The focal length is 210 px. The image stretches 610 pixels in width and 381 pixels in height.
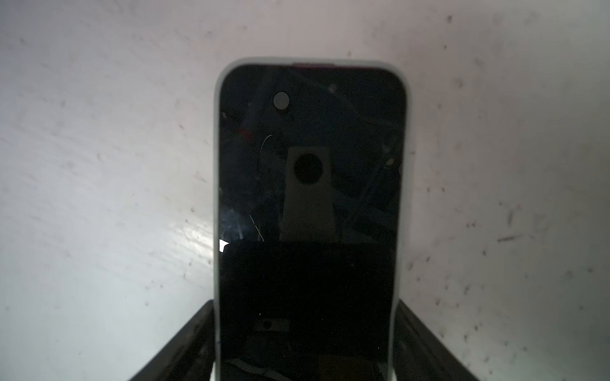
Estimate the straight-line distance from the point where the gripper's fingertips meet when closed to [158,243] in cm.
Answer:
6.9

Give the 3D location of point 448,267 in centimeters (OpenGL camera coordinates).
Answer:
(6.4, -3.3, -9.5)

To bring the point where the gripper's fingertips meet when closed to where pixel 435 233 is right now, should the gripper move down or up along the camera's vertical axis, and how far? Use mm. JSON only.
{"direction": "up", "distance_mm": 31}

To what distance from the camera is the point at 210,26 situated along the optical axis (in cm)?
8.8

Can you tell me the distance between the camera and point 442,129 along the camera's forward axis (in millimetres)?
91

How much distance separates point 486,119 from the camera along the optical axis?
0.090m

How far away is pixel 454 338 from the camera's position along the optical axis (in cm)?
9.7

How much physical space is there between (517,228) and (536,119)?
4.4 centimetres

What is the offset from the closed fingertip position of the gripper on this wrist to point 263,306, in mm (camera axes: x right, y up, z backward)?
(-15, 6, 10)

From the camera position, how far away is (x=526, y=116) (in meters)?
0.090

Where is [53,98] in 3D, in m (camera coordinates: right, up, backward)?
(-0.105, 0.035, -0.090)

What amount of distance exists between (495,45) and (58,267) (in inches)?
8.21

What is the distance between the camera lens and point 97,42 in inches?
3.46

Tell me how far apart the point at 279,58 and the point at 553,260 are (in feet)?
0.477

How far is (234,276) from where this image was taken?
0.276 ft

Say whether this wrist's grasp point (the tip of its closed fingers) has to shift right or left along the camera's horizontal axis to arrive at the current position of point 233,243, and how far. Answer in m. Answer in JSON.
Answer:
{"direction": "left", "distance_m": 0.027}

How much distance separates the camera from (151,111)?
90 millimetres

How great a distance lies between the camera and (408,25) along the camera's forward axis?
0.288 ft

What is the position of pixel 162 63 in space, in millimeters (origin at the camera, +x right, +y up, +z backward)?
(-59, 48, -89)

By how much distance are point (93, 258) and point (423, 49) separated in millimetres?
166

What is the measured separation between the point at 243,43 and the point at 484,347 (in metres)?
0.165
